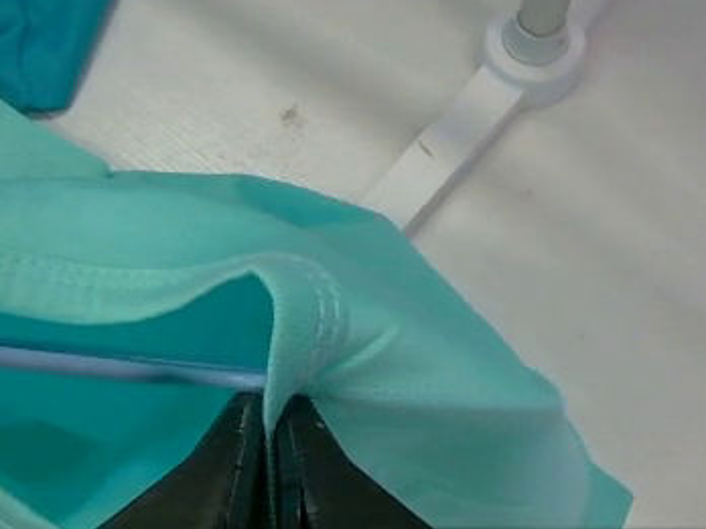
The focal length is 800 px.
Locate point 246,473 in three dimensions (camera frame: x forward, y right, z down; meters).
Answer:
(0.103, -0.014, 0.027)

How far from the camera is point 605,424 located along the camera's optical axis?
428mm

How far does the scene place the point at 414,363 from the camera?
166 millimetres

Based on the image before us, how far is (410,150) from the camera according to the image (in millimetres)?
452

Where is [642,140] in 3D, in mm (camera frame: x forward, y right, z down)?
(479, 164, -70)

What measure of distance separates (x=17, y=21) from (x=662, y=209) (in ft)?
1.309

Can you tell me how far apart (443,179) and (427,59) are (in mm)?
88

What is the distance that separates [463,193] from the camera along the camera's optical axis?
46.5 centimetres

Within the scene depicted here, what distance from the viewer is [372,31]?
0.497 m

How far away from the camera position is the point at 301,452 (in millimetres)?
109

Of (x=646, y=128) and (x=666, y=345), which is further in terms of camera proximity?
(x=646, y=128)

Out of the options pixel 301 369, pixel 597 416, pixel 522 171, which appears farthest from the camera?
pixel 522 171

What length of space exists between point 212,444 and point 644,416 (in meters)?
0.365

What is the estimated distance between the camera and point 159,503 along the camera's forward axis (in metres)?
0.089

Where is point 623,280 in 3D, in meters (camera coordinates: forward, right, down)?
(0.452, 0.146, 0.009)

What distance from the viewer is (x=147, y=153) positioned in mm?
468

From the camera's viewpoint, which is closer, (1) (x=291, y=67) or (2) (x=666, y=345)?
(2) (x=666, y=345)

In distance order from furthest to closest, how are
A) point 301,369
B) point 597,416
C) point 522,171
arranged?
point 522,171, point 597,416, point 301,369

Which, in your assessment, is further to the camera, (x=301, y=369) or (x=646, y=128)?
(x=646, y=128)

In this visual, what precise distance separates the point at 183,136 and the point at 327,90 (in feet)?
0.296

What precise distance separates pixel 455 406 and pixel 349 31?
1.208ft

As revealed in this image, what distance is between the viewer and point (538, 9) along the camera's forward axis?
0.431 meters
